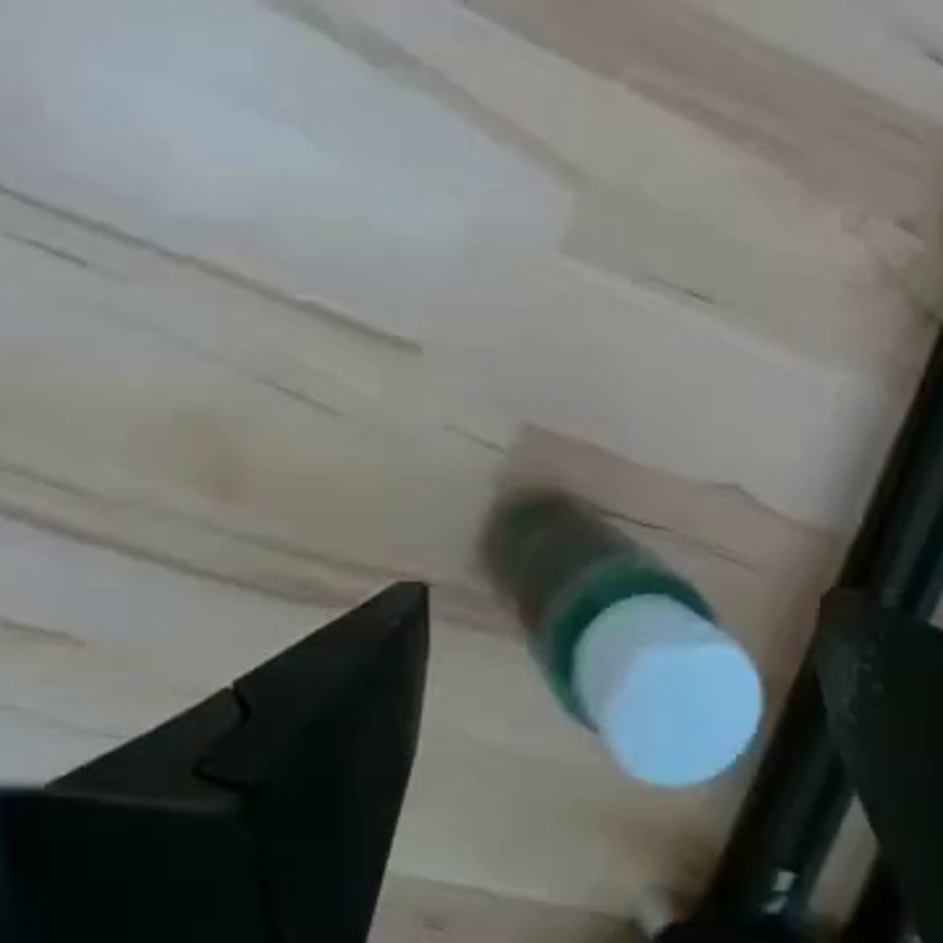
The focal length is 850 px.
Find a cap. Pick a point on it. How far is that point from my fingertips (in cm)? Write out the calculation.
Where the fingertips would meet: at (634, 623), depth ~ 10.9 cm
Cap: at (666, 679), depth ~ 13.7 cm
Ahead = object depth - fingertip depth = 13.7 - 10.9 = 2.8 cm
Right of the fingertips ~ 0.8 cm
Down from the fingertips ~ 1.4 cm
Total distance = sqrt(ahead**2 + right**2 + down**2) = sqrt(2.8**2 + 0.8**2 + 1.4**2) = 3.2 cm
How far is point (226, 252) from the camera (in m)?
0.200
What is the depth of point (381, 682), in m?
0.084
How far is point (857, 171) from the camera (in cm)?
23.3
